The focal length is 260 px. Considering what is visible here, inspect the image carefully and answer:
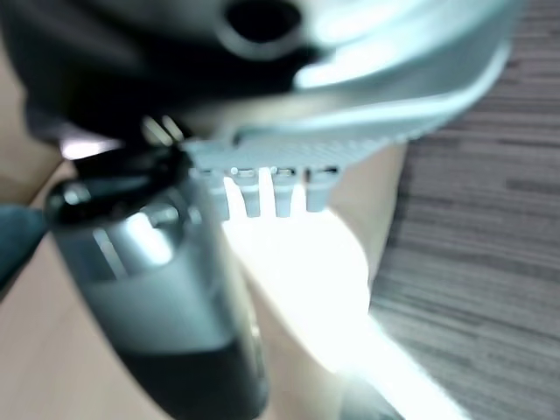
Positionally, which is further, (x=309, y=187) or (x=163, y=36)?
(x=309, y=187)

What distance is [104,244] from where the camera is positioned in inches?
2.08

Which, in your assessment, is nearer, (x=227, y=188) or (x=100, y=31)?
(x=100, y=31)

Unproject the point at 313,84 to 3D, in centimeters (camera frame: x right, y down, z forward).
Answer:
(0.6, -2.3, 4.6)

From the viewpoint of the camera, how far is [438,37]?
4.2cm

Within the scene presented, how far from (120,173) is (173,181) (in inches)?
0.50

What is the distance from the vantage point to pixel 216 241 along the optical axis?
0.071 m

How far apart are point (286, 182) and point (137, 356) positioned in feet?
0.309

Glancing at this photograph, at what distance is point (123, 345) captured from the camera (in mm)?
64

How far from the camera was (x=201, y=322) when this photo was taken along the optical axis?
0.067 meters

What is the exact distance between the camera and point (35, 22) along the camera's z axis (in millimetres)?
38

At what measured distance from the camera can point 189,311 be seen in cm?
6.4

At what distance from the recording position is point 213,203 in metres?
0.075

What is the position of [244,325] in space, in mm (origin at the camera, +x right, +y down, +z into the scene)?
(-11, 34, 84)

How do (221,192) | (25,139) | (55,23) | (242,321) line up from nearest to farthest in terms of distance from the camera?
(55,23) < (242,321) < (221,192) < (25,139)

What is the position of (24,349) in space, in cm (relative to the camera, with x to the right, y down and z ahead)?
(-33.8, 17.4, 34.7)

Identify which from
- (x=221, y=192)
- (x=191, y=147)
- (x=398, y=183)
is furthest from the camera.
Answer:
(x=398, y=183)

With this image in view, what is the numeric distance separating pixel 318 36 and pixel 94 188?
0.057 m

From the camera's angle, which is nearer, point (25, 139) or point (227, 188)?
point (227, 188)

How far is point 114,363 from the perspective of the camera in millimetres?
290

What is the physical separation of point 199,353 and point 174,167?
49 millimetres

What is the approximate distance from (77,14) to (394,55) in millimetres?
49

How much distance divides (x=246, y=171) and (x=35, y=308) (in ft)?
1.446
